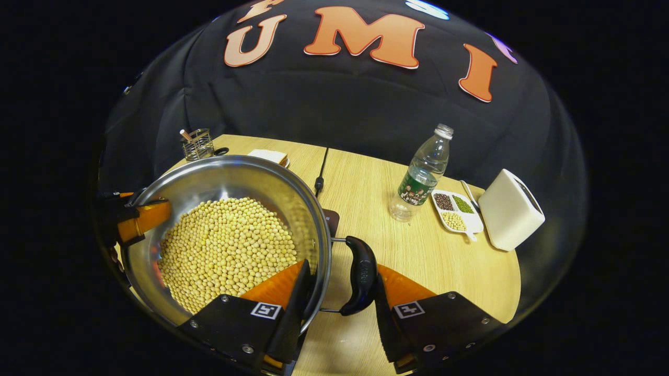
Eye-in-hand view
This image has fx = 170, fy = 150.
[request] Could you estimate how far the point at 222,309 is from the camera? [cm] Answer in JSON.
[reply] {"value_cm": 5.6}
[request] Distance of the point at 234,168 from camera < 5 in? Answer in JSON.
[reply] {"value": false}
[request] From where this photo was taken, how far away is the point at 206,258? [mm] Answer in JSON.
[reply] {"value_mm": 166}
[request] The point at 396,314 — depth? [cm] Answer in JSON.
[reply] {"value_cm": 6.1}
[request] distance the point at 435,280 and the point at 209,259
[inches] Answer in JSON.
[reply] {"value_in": 13.9}
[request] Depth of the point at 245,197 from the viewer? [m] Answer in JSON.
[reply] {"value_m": 0.240}
